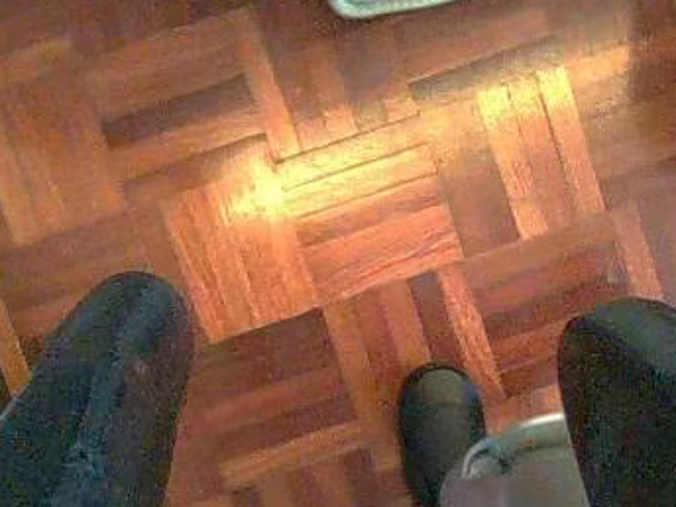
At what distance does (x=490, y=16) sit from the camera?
647 millimetres

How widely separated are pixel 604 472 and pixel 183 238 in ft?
1.95

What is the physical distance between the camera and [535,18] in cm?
64.8

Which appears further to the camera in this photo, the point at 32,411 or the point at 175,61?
the point at 175,61

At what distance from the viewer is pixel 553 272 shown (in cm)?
65.5

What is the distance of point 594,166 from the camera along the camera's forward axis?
2.144 feet

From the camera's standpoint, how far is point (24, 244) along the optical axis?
667 millimetres

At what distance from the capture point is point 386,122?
0.65 metres

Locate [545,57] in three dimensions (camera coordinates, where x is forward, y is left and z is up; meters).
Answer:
(0.649, -0.166, 0.157)

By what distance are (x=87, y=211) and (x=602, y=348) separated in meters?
0.62

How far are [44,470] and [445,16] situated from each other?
62.8cm

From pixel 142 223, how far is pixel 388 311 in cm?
21.8

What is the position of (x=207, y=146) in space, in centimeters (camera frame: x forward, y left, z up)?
(65.9, 10.9, 8.8)

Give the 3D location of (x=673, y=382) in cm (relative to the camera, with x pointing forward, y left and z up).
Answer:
(7.7, -3.2, -1.3)

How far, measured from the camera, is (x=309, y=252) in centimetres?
66.2

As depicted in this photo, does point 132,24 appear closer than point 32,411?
No

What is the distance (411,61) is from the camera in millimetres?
651

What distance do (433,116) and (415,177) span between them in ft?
0.17

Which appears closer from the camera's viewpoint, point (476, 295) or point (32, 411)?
point (32, 411)

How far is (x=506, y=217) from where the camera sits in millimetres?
653

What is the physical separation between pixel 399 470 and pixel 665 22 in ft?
1.39
